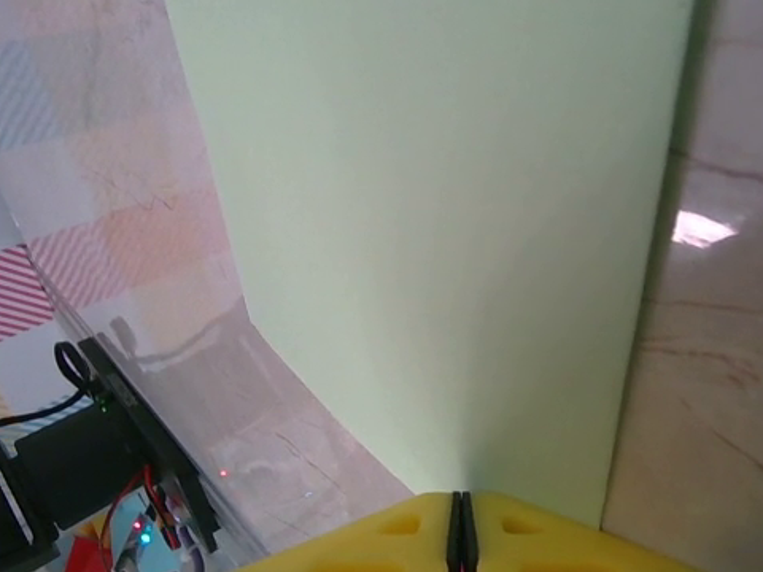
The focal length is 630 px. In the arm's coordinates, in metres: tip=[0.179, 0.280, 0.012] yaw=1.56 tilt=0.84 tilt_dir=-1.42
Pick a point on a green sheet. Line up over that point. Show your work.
Green sheet: pixel (433, 86)
Spot straight below the gripper: (486, 504)
Gap right in the picture ≈ -0.008 m
Gap up in the picture ≈ 0.063 m
Picture right, in the arm's axes = (cos(yaw), sin(yaw)) = (cos(1.56), sin(1.56)) = (0.011, 1.000)
Picture up, in the arm's axes = (-sin(yaw), cos(yaw)) = (-1.000, 0.011)
Move = gap right * picture right + gap up * picture up = -0.008 * (0.011, 1.000) + 0.063 * (-1.000, 0.011) = (-0.063, -0.007) m
Target = tip + move = (0.179, 0.280) + (-0.063, -0.007) = (0.116, 0.273) m
Length of the move = sqrt((-0.063)^2 + (-0.007)^2) = 0.063 m
Lined up before the move (within 0.02 m)? 0.063 >= 0.02, so no
